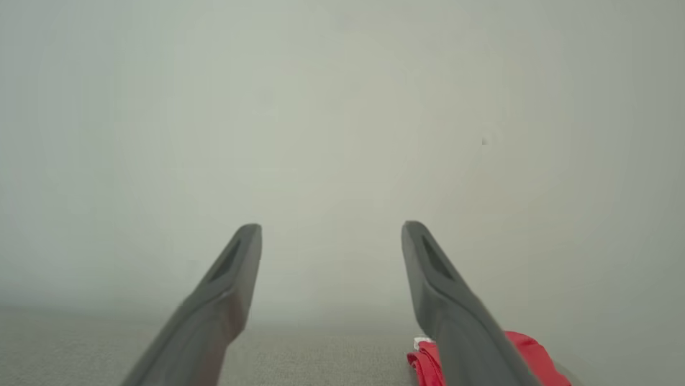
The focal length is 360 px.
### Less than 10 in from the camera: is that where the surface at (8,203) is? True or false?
False

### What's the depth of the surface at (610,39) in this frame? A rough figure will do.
Seen from the camera, the surface at (610,39) lies at a depth of 40 cm.

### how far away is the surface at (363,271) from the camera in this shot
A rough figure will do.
The distance from the camera to the surface at (363,271) is 49 cm.

